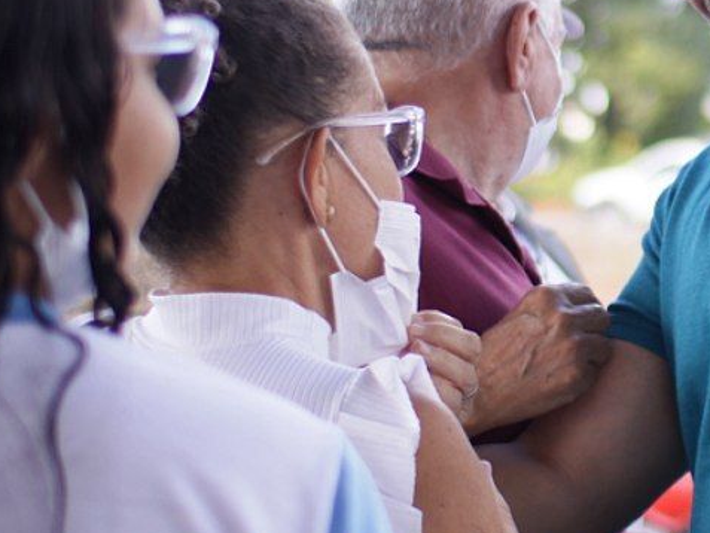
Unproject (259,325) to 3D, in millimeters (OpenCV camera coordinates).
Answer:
(-97, 60, 1749)

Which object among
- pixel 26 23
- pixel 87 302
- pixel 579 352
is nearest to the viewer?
pixel 26 23

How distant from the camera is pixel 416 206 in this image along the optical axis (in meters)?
2.20

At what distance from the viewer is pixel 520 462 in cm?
223

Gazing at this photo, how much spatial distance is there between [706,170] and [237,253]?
91 cm

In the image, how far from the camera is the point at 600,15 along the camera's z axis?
76.1 feet

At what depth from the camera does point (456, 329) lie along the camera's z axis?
208cm

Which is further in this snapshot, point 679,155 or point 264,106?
point 679,155

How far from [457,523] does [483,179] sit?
97 centimetres

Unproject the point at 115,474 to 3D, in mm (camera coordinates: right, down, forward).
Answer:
(-143, 125, 1029)

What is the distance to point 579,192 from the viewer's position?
22290 millimetres

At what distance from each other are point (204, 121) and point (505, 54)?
82 cm

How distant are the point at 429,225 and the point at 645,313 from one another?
38cm

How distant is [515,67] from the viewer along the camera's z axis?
8.21ft

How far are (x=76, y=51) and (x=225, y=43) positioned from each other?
0.74 m

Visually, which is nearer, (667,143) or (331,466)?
(331,466)

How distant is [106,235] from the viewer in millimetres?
1101

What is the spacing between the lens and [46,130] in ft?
3.49

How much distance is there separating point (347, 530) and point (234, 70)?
0.80 meters

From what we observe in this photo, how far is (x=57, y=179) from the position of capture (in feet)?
3.58

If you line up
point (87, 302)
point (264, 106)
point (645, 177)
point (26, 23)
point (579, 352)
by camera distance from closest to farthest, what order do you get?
point (26, 23), point (87, 302), point (264, 106), point (579, 352), point (645, 177)

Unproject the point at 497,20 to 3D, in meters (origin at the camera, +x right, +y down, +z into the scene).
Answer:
(0.21, -0.37, 2.49)

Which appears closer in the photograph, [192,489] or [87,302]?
[192,489]
